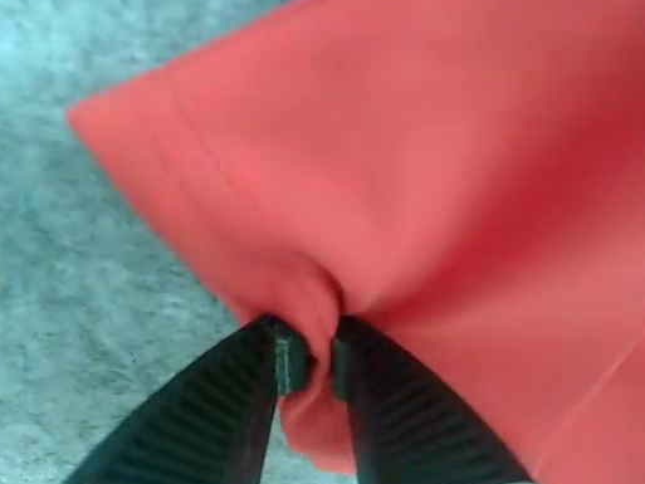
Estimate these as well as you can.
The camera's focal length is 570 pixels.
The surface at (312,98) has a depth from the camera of 0.084 m.
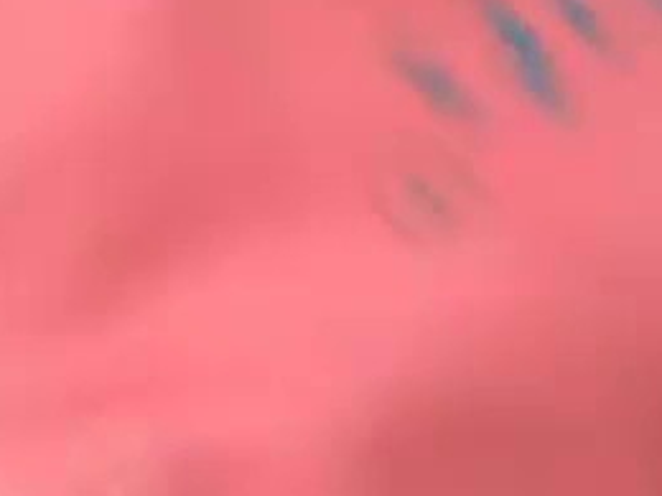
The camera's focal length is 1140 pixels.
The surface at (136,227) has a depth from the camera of 0.162 m.
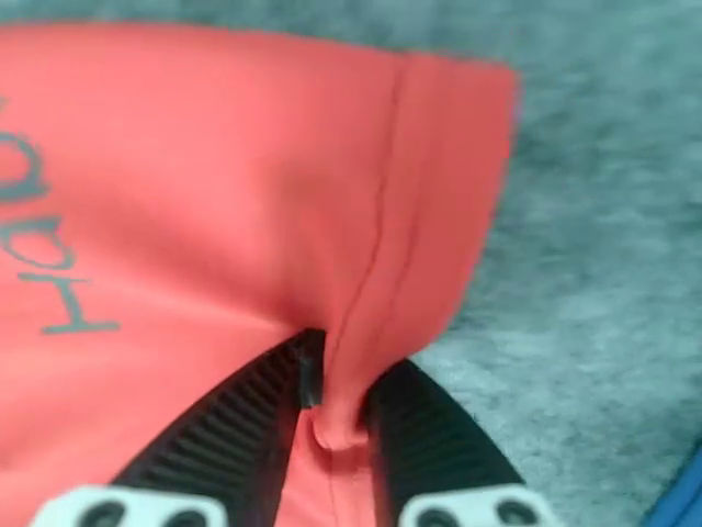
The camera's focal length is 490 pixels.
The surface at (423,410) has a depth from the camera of 0.101 m.
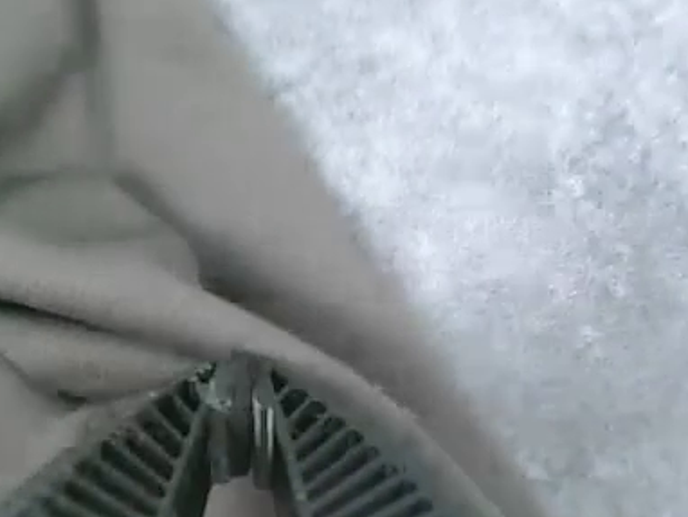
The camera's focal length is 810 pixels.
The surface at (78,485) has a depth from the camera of 0.096 m.
